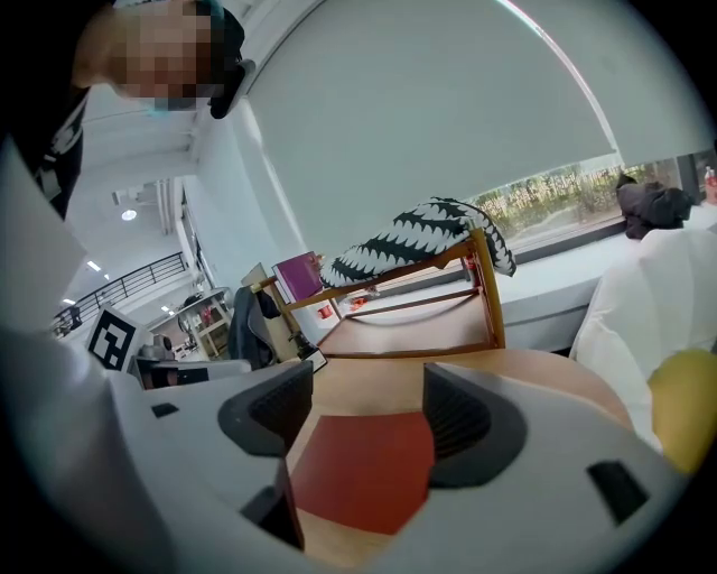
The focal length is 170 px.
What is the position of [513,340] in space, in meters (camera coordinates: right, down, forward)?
(0.577, 0.224, 0.507)

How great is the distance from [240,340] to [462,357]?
88.3cm

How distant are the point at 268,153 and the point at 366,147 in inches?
33.60

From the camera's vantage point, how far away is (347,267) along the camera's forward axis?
1.100 ft

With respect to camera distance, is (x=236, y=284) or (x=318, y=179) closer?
(x=318, y=179)

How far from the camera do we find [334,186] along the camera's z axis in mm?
851

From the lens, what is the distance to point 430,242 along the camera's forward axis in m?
0.26

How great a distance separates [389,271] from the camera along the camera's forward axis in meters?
0.32

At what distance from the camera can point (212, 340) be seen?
202.2cm

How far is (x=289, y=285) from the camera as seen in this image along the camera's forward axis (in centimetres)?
57.0

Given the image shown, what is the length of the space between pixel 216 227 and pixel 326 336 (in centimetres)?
191.3

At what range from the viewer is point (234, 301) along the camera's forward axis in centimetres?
88.4

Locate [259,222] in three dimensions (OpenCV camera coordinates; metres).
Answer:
(-0.706, -0.403, 1.002)

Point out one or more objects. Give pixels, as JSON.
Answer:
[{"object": "book", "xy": [364, 472]}]

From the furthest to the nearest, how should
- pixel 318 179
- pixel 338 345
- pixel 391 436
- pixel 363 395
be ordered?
pixel 318 179
pixel 338 345
pixel 363 395
pixel 391 436

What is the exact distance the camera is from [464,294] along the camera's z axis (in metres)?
0.55

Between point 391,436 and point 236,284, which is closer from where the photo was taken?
point 391,436

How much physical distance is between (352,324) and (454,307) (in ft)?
1.49
